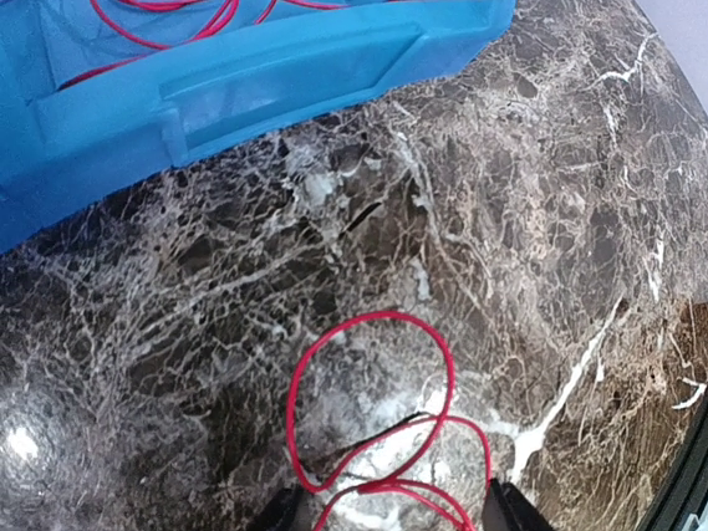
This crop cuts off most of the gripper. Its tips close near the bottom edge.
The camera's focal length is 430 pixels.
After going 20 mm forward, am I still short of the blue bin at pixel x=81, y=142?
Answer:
no
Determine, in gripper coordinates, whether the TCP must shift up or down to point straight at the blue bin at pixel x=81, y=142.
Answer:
up
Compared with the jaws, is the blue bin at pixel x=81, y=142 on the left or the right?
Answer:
left
